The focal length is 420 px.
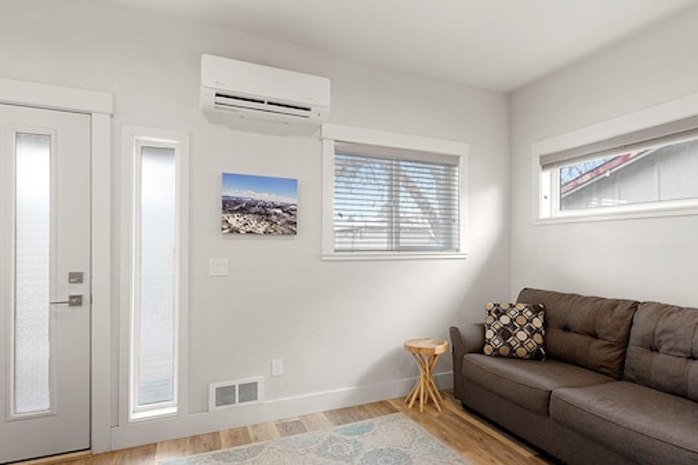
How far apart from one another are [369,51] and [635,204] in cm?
229

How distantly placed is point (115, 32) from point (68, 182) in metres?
0.98

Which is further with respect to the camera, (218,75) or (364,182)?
(364,182)

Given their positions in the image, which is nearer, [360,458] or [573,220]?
[360,458]

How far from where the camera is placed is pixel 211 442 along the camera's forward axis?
2.69m

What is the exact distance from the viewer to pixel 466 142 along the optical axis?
12.3ft

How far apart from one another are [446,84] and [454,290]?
72.0 inches

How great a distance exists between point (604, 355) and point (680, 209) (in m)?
1.05

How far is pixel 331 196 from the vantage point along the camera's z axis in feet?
10.6

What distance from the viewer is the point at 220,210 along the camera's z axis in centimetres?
295

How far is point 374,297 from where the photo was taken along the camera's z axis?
11.1ft

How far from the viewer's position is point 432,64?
3.39 metres

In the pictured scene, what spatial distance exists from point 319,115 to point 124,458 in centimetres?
250

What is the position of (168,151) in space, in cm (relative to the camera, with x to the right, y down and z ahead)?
(-119, -53, 292)

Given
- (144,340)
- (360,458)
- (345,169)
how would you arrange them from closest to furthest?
(360,458), (144,340), (345,169)

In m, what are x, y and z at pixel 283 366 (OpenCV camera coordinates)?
(-0.47, 0.99, 3.07)

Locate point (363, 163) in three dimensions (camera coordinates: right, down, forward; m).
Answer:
(0.13, -0.56, 3.42)

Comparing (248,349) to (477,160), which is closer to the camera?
(248,349)

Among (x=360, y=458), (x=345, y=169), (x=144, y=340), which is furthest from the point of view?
(x=345, y=169)

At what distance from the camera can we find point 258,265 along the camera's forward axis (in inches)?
120

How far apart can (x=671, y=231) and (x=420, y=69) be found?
7.30ft

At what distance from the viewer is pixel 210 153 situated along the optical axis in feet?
9.65

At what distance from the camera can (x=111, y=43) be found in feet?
9.10
